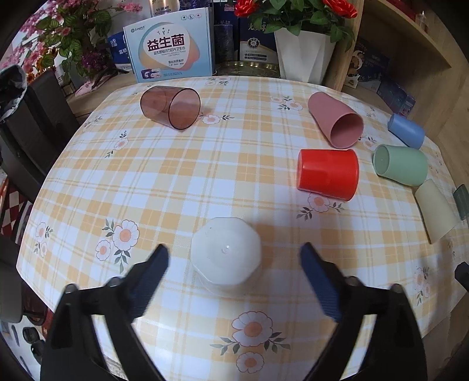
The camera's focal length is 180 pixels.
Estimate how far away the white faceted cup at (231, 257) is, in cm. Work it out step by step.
Real size ≈ 4.7 cm
Edges: (190, 257), (261, 257)
Apparent size = 261 - 190 = 71 px
Distance = focal length * real size / apparent size = 180 * 4.7 / 71 = 11.9 cm
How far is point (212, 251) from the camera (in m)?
0.115
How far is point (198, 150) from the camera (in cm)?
25.2
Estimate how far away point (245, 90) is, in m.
0.356
